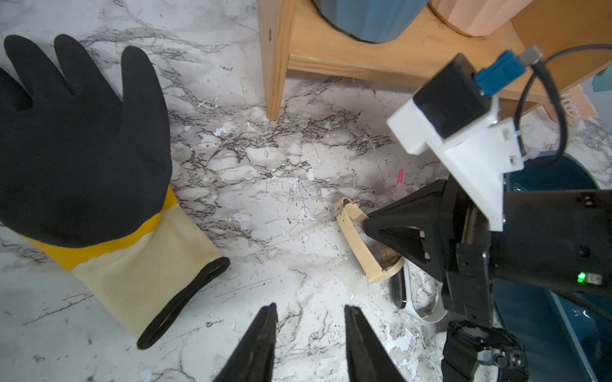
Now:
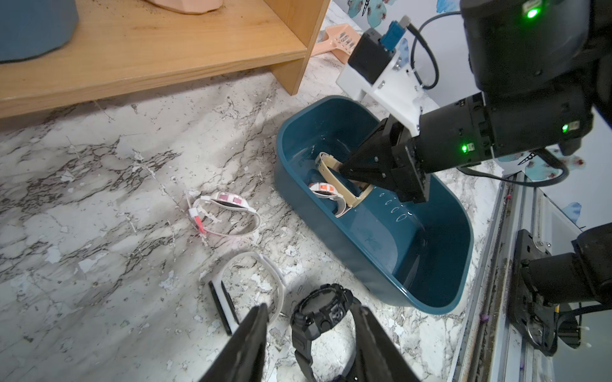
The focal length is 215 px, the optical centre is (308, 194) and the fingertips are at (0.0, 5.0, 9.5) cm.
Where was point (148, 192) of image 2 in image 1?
[368, 161]
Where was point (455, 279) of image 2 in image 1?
out of view
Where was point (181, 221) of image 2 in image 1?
[382, 196]
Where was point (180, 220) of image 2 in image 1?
[382, 194]
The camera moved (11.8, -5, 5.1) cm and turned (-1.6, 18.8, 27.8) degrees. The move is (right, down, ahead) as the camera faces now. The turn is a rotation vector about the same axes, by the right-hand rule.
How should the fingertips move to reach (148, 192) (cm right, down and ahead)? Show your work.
Match in image 1: (368, 161)
Lens distortion: small
Without the rotation = (368, 161) rotated by (1.6, -18.8, -27.8) degrees = (276, 149)
Shift in x = 276 − 148 = 128 px
Pixels from centre = 276 − 308 = -32 px
Depth = (focal length × move right − pixels from centre × move ahead) / shift = (215 × 11.8 − (-32) × 5.1) / 128 = (2537 − (-163.2)) / 128 = 2700.2 / 128 = 21.1 cm
Right of the camera = (x − centre x) × depth / focal length = (148 − 308) × 21.1 / 215 = -15.7 cm
Down from the camera = (y − centre y) × depth / focal length = (192 − 194) × 21.1 / 215 = -0.2 cm
From the fingertips = (right, down, depth) − fingertips = (-15.7, -0.2, 21.1) − (0.0, 5.0, 9.5) = (-15.7, -5.2, 11.6) cm
Between the fingers? no
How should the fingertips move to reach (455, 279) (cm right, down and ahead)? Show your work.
Match in image 1: out of view, so can't triangulate
Depth ≈ 22.7 cm
Right of the camera ≈ 15.5 cm
Down from the camera ≈ 8.4 cm
From the fingertips = (right, down, depth) − fingertips = (15.5, 8.4, 22.7) − (0.0, 5.0, 9.5) = (15.5, 3.4, 13.2) cm
Between the fingers? no
